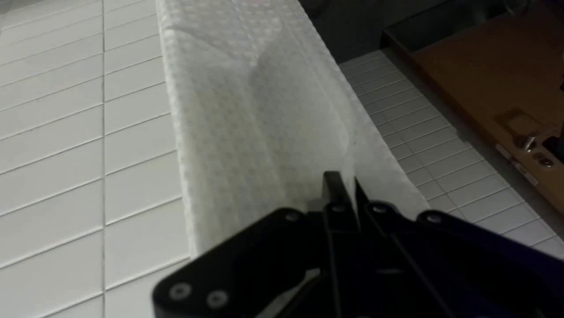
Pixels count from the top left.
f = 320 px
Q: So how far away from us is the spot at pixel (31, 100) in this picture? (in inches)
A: 19.5
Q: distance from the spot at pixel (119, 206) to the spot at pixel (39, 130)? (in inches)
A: 7.7
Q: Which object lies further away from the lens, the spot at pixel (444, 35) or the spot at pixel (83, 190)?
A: spot at pixel (444, 35)
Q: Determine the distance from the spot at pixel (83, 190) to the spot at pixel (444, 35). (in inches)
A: 68.1
